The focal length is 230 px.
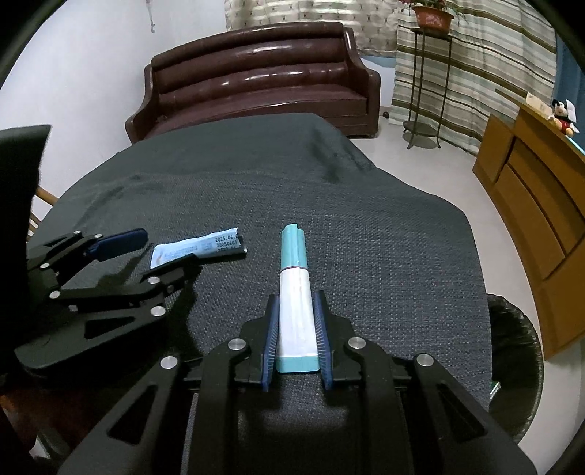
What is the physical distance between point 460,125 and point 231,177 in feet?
6.399

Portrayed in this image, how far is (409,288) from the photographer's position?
0.128 meters

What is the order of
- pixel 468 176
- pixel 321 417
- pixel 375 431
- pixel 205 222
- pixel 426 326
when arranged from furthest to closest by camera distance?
pixel 468 176 > pixel 205 222 > pixel 426 326 > pixel 321 417 > pixel 375 431

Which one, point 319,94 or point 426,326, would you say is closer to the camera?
point 426,326

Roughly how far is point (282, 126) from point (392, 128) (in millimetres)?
1725

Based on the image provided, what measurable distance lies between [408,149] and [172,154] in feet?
5.124

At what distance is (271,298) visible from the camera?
0.377ft

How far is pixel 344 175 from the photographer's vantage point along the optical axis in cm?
27.0

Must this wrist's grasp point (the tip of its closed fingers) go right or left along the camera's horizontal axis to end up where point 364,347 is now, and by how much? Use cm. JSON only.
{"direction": "right", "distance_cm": 2.4}

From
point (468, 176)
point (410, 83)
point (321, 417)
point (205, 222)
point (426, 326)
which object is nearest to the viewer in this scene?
point (321, 417)

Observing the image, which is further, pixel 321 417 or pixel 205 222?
pixel 205 222

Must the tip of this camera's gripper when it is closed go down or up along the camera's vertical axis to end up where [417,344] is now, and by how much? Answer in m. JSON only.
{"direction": "down", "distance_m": 0.019}

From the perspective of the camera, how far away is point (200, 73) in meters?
1.360

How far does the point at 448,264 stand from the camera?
13.4 cm

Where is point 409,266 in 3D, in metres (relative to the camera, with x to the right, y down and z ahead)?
(0.077, 0.014, 0.137)

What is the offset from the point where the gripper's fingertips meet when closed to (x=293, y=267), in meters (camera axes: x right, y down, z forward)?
(-0.002, -0.024, 0.002)

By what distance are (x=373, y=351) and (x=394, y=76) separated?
7.389 feet

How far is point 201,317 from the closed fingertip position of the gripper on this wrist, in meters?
0.062

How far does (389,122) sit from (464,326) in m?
2.129

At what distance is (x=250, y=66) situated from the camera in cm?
141.2

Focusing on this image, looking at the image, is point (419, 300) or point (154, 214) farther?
point (154, 214)

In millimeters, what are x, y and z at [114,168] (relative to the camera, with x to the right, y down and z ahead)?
(-405, -173, 356)

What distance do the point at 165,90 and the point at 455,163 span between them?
2.452 metres

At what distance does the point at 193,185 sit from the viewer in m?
0.225

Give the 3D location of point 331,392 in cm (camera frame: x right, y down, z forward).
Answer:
(1.8, 7.5, 9.6)

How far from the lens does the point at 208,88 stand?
1.422 m

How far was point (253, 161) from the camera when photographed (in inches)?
11.17
